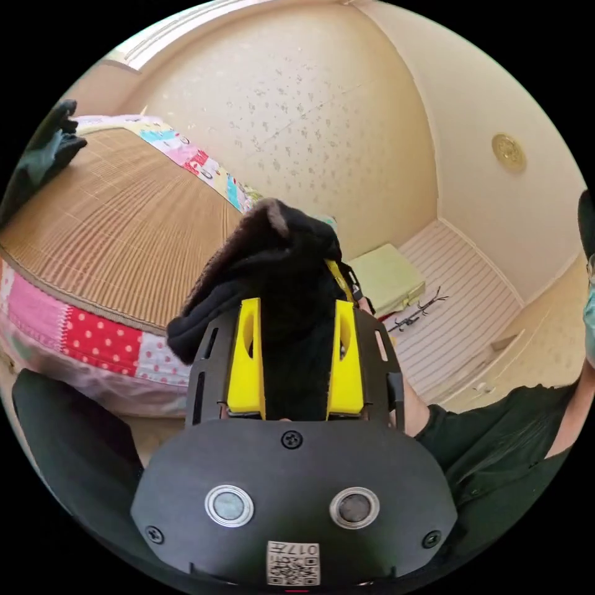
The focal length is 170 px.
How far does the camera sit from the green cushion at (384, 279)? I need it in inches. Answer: 99.6 inches
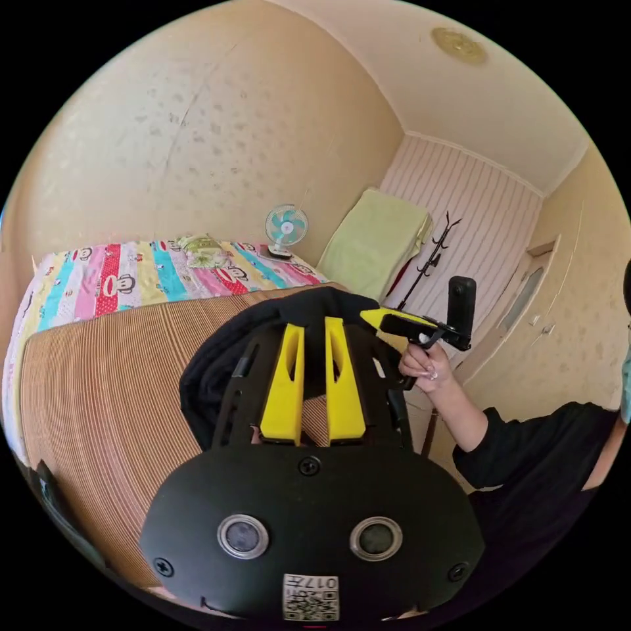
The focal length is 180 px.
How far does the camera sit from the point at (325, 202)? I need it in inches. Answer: 78.2 inches
